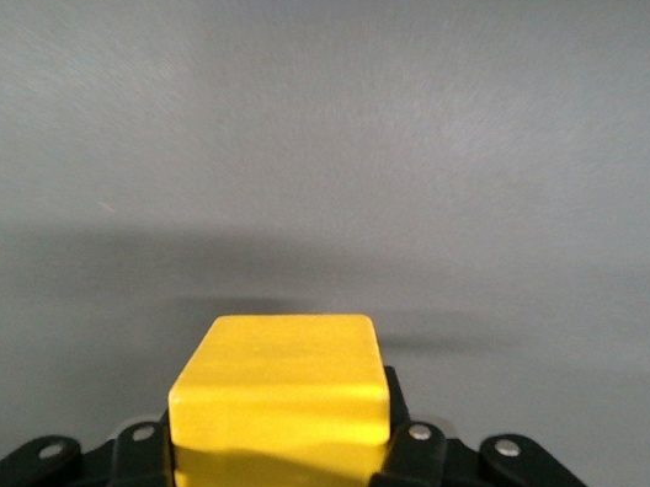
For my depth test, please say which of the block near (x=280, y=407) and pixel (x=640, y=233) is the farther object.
pixel (x=640, y=233)
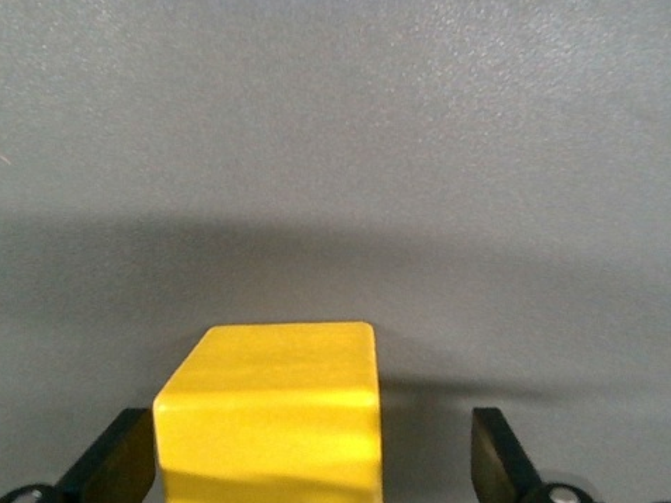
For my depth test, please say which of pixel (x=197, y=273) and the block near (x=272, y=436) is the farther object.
pixel (x=197, y=273)
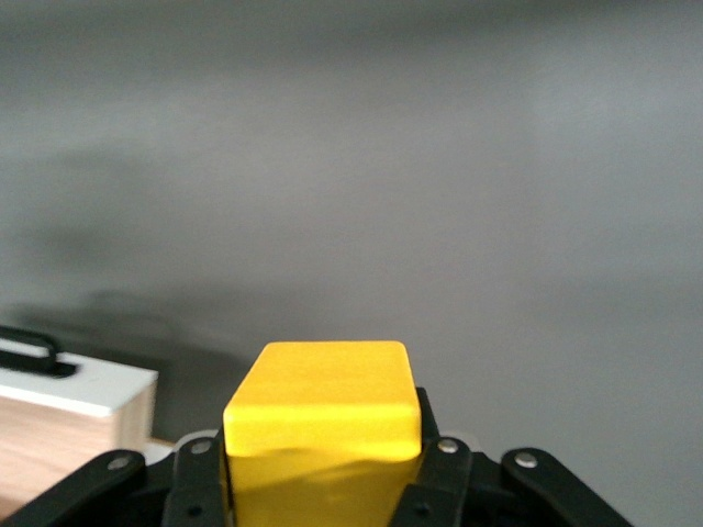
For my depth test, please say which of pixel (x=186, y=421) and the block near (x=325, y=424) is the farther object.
pixel (x=186, y=421)
